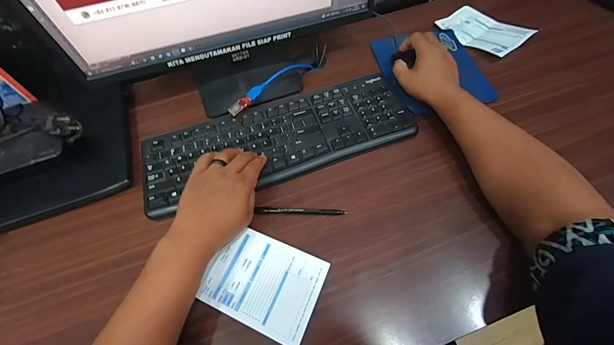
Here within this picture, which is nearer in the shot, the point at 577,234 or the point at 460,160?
the point at 577,234

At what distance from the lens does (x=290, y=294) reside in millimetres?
352

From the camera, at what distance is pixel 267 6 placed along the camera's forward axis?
1.531ft

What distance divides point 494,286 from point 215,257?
0.36 metres

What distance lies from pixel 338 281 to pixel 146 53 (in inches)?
17.83

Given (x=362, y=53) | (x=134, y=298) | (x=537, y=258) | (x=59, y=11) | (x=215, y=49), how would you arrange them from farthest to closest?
(x=362, y=53) > (x=215, y=49) > (x=59, y=11) > (x=537, y=258) > (x=134, y=298)

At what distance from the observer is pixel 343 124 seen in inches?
18.31

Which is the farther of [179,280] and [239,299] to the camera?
[239,299]

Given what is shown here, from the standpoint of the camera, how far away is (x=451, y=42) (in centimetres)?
57.6

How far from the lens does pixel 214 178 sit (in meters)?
0.35

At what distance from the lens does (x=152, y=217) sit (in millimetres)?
410

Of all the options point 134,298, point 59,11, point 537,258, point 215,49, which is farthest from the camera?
point 215,49

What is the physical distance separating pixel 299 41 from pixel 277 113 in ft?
0.59

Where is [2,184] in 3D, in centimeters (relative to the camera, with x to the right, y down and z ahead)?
(-49.7, 1.9, 45.6)

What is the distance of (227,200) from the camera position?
0.34 meters

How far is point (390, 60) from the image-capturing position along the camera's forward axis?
54.6cm

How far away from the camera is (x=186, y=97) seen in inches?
21.41

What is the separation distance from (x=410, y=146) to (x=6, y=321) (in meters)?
0.60

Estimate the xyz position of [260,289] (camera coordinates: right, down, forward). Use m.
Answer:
(-0.060, 0.150, 0.357)

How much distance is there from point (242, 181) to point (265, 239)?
0.297 ft

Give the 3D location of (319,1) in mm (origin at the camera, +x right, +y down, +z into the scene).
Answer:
(21, -286, 466)

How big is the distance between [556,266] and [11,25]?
828 mm
